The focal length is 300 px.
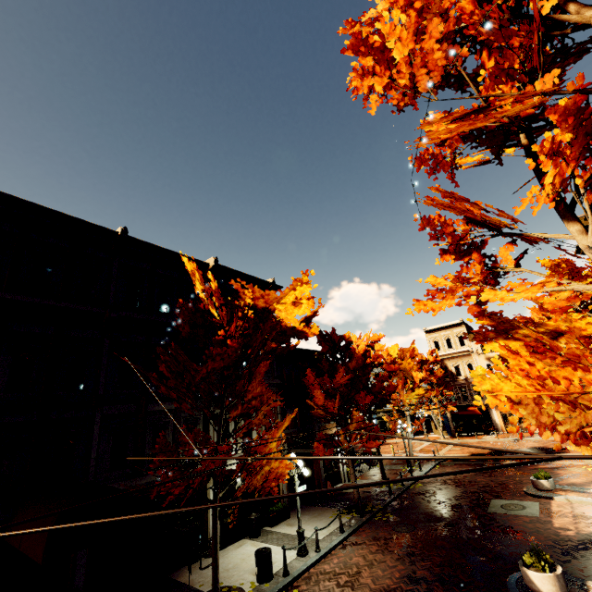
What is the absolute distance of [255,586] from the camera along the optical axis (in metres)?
10.2

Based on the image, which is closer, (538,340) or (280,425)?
(538,340)

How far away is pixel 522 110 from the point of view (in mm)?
5785

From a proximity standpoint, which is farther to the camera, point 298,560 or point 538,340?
point 298,560

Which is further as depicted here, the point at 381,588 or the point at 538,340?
the point at 381,588

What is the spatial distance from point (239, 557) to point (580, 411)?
557 inches

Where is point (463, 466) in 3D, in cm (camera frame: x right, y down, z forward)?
(1316, 1338, 2320)

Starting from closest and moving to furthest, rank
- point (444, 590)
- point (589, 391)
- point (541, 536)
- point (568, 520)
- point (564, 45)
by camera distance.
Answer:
point (589, 391) < point (564, 45) < point (444, 590) < point (541, 536) < point (568, 520)

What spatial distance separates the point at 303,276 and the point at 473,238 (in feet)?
16.6

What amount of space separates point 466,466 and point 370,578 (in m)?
17.2

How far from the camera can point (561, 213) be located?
6.29m

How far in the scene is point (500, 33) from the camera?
5043 millimetres

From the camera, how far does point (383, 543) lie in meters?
12.5

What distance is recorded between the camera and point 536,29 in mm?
4723

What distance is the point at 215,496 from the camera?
34.3 ft

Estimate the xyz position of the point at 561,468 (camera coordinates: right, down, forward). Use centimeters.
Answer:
(1768, 1151, 1975)

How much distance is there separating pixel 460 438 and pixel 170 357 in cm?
3725

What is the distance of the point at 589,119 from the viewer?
4.20 metres

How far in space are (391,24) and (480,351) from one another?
138ft

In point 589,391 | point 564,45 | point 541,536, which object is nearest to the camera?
point 589,391

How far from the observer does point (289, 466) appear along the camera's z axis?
35.1ft

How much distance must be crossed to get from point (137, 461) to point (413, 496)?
15.8 m

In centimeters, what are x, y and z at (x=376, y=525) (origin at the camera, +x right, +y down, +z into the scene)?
(392, 1112, 1432)
